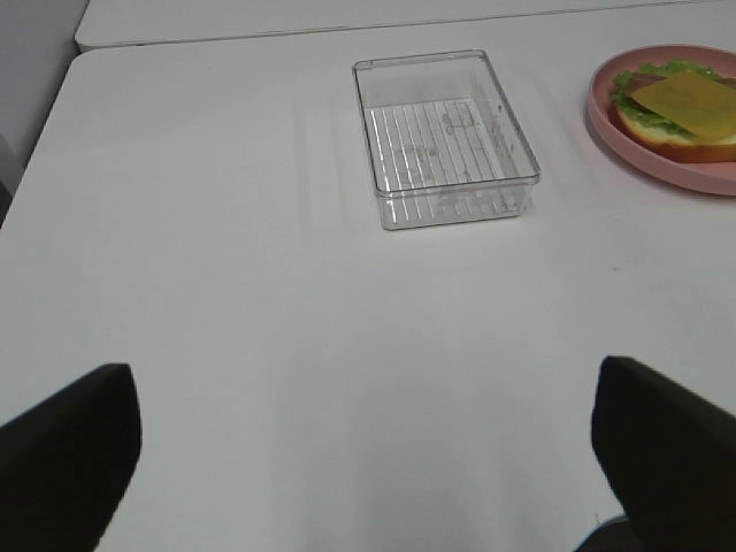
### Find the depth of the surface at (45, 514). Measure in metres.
0.088

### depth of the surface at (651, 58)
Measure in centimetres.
59.5

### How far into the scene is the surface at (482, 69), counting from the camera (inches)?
21.9

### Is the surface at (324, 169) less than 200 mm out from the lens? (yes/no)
No.

